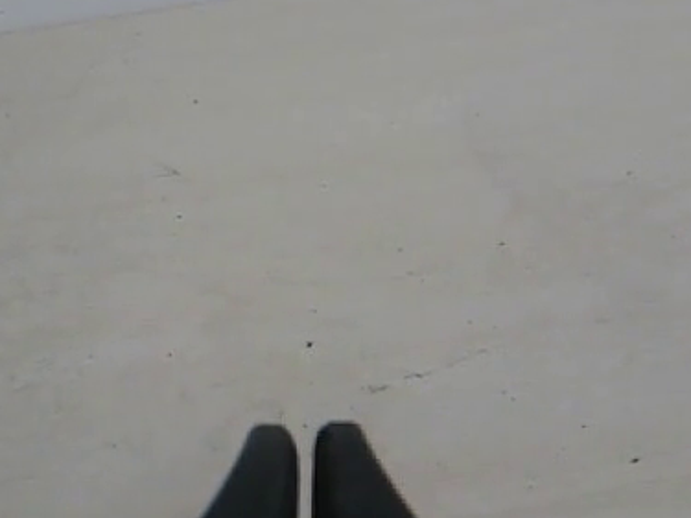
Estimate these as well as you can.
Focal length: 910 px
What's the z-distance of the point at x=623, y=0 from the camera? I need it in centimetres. 57.1 cm.
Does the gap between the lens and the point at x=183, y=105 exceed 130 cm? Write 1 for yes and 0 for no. 0
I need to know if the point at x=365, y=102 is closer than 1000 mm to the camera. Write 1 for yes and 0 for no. 1
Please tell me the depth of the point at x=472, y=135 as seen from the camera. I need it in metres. 0.474 m.
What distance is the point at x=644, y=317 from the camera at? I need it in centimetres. 36.2 cm.
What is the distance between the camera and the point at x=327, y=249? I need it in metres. 0.416 m.
